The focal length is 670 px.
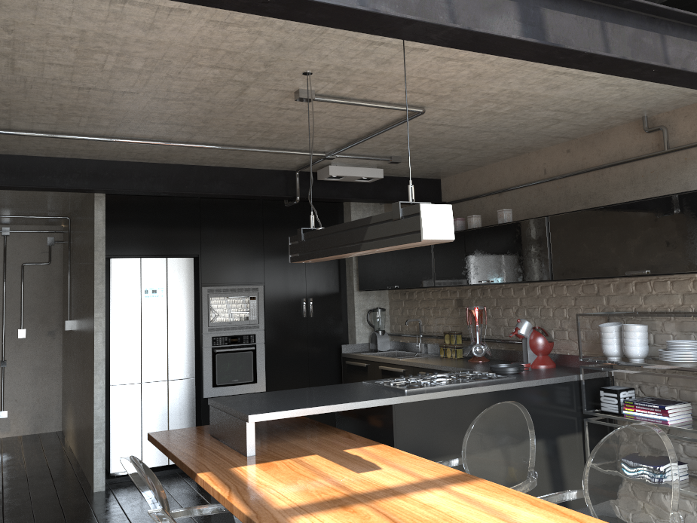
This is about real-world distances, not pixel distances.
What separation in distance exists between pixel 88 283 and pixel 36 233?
280cm

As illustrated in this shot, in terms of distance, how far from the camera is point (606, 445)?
2.62 meters

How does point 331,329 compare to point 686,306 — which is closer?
point 686,306

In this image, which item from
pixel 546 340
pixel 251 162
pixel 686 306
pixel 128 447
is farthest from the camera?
pixel 128 447

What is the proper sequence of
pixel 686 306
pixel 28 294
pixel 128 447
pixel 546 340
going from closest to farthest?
1. pixel 686 306
2. pixel 546 340
3. pixel 128 447
4. pixel 28 294

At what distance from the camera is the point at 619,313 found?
4.22 m

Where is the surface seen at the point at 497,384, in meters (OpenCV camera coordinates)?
(0.86, 0.71, 3.88)

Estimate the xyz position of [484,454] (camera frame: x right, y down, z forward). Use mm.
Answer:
(627, 891, 3134)

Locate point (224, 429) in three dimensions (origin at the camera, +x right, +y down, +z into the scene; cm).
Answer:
(-65, 87, 353)

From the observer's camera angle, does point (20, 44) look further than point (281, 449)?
No

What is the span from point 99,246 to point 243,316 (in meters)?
1.42

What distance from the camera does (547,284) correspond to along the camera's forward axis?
4809mm

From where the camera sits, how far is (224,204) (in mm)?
6194

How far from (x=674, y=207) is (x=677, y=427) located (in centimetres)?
116

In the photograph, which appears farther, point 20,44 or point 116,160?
point 116,160

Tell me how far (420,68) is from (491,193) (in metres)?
2.43

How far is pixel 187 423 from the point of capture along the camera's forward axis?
233 inches

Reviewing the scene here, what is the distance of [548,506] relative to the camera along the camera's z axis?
2.29m

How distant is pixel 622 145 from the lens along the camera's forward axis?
419 centimetres

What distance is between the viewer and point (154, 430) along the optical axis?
19.0 feet

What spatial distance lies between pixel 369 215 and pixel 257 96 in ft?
11.5

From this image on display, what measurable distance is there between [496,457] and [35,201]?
16.7 ft

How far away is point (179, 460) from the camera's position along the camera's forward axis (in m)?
3.20
